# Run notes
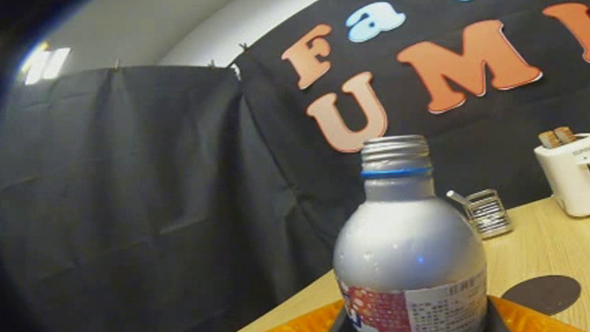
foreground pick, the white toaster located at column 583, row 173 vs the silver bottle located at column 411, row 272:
the silver bottle
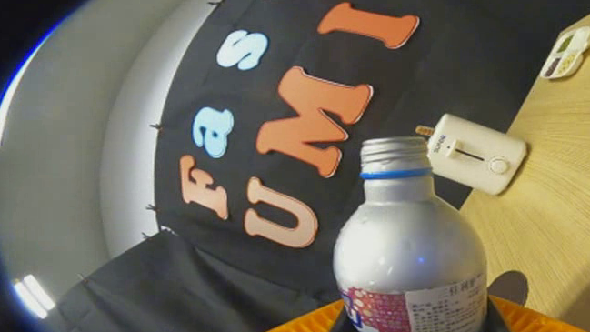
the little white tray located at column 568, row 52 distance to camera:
27.4 cm
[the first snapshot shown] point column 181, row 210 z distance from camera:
87.0 cm
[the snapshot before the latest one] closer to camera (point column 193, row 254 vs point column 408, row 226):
point column 408, row 226
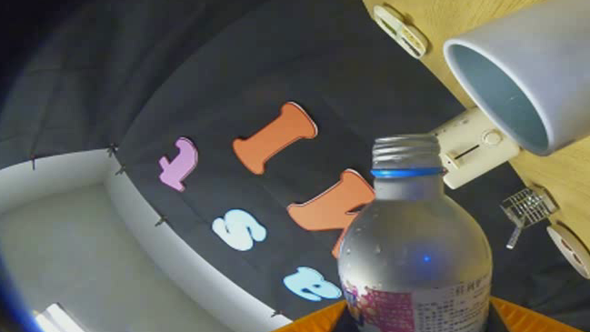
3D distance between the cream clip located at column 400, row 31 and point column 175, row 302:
190.7 cm
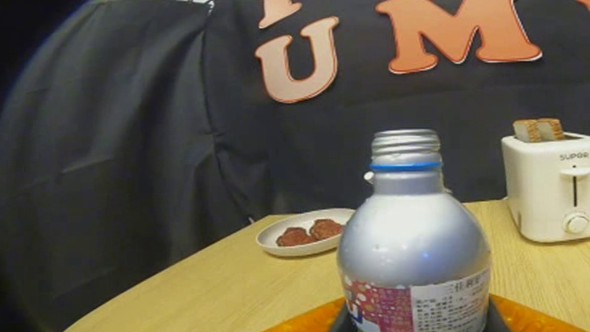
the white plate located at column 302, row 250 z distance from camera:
37.4 cm
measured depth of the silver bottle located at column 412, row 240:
9.1 cm
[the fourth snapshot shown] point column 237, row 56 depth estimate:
82.1 cm
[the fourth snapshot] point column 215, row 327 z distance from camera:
24.0 cm
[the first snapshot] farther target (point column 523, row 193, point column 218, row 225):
point column 218, row 225
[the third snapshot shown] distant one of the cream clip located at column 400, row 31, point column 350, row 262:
the cream clip located at column 400, row 31
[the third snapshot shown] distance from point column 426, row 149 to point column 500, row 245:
78.7 cm
